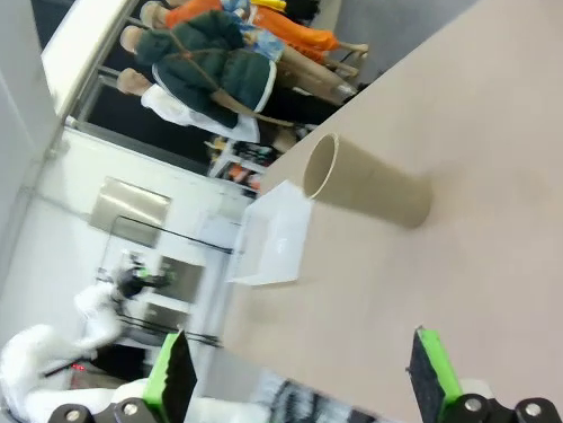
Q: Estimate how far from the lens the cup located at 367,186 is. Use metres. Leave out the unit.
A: 0.48
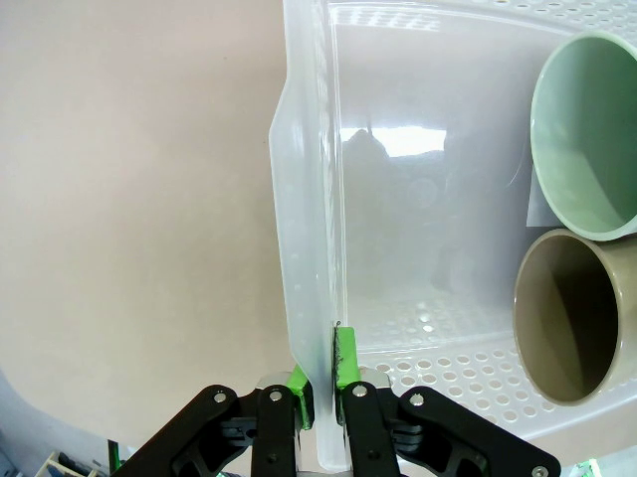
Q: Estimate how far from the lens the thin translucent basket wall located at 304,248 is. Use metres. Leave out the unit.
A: 0.10
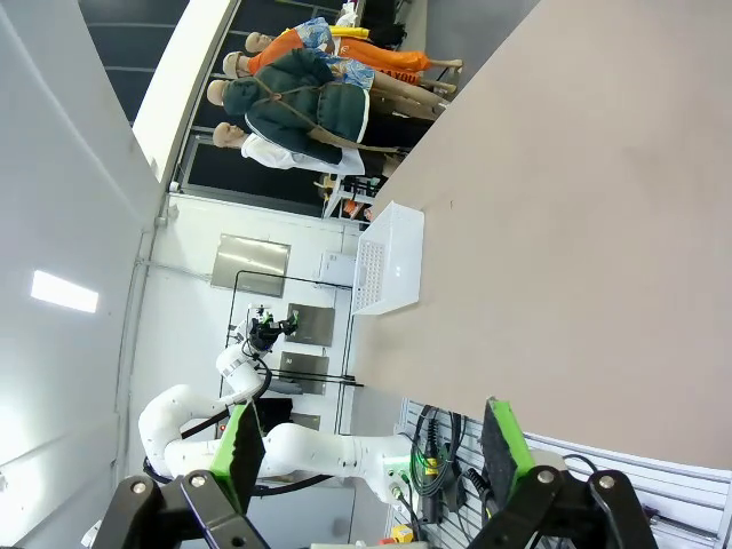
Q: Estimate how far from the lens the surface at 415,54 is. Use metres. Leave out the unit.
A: 2.81
